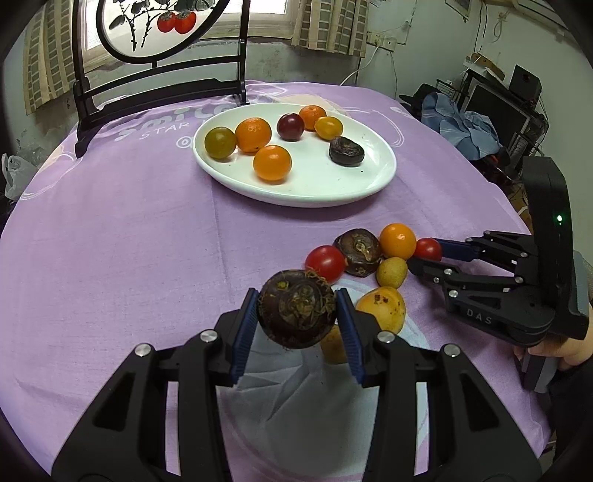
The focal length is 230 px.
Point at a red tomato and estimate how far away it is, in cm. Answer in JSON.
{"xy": [326, 260], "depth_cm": 16.0}
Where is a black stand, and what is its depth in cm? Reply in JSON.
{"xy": [235, 86], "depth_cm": 36.7}
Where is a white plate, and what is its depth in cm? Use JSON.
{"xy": [315, 181], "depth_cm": 24.7}
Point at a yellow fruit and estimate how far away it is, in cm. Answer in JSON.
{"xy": [392, 271], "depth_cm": 16.5}
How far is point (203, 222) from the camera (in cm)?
19.5
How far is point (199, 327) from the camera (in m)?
0.139
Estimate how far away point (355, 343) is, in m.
0.078
